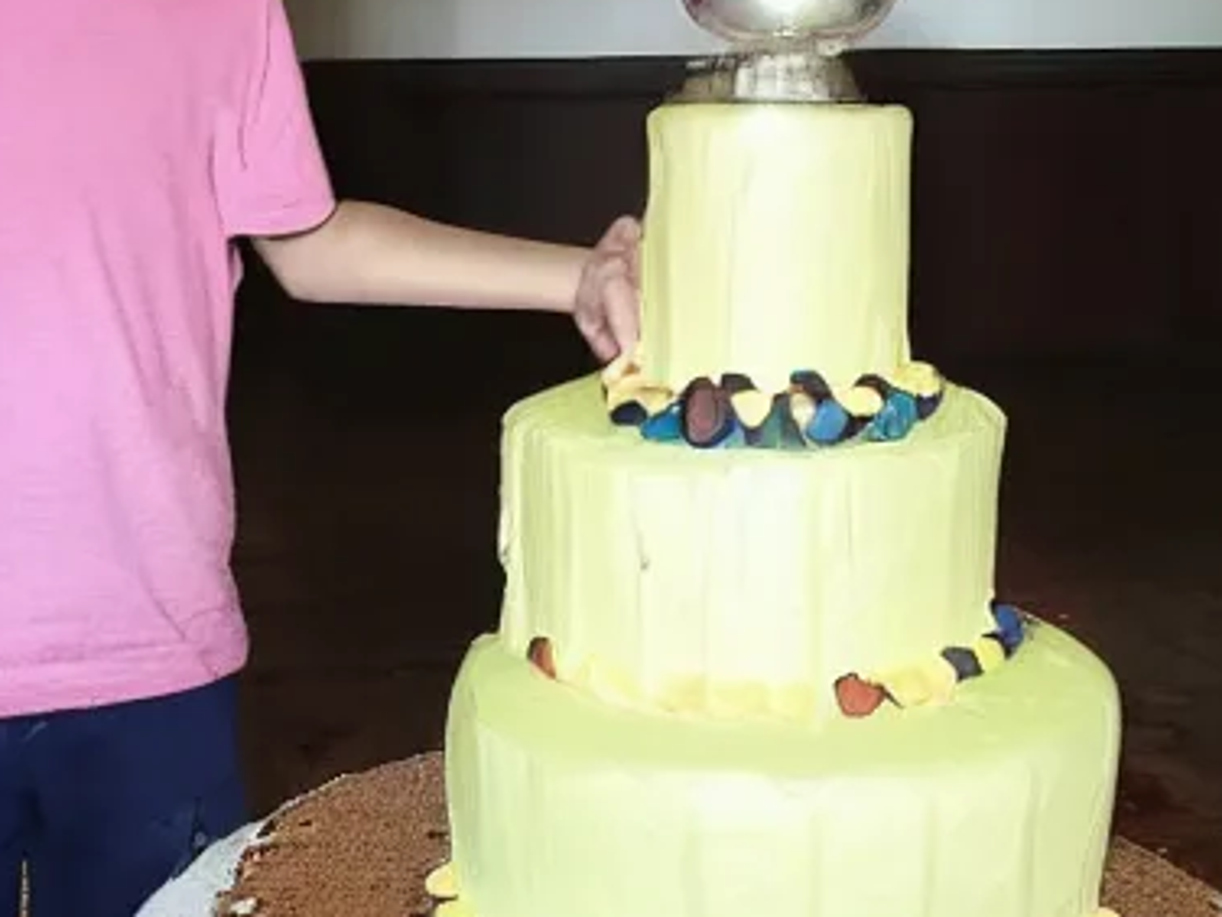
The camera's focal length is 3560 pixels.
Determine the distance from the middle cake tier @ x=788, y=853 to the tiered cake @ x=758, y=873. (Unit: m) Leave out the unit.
0.02
